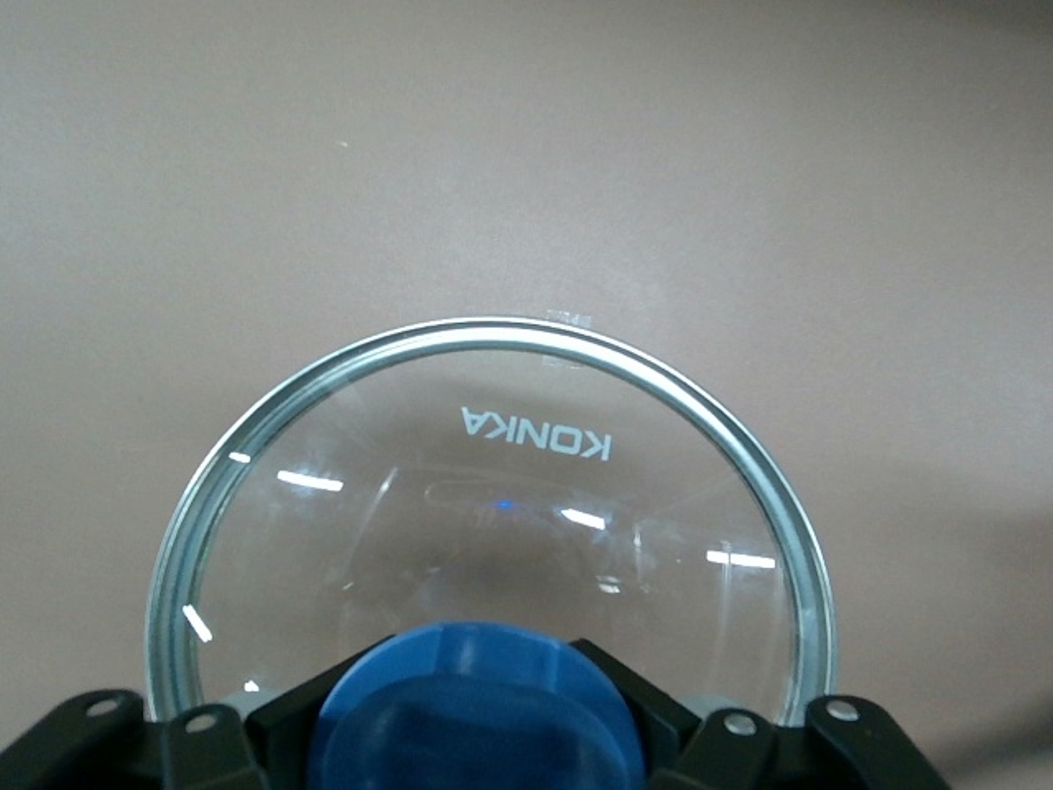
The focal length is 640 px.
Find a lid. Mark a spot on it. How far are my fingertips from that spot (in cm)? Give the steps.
Where the fingertips would meet: at (491, 643), depth ≈ 16.4 cm
Lid: at (484, 511), depth ≈ 37.3 cm
Forward = object depth - fingertip depth = 37.3 - 16.4 = 20.9 cm
Right of the fingertips ≈ -1.7 cm
Down from the fingertips ≈ 0.1 cm
Total distance = √(forward² + right² + down²) = √(20.9² + (-1.7)² + 0.1²) = 21.0 cm
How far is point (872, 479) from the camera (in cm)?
36.2
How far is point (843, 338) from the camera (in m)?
0.355
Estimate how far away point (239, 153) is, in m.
0.340
